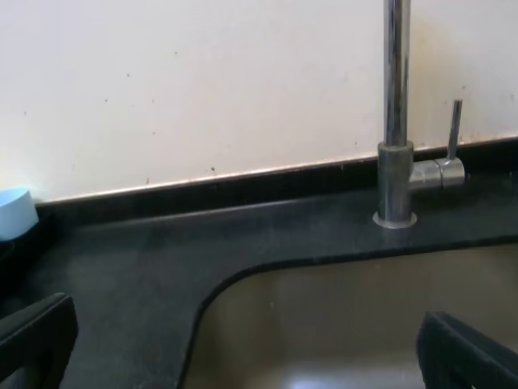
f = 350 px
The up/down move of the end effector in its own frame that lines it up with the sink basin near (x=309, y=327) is 10 inches down.
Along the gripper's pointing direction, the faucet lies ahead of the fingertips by 11 inches.
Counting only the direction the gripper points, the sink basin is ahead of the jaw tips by 8 inches.
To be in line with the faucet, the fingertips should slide 6 inches to the right.
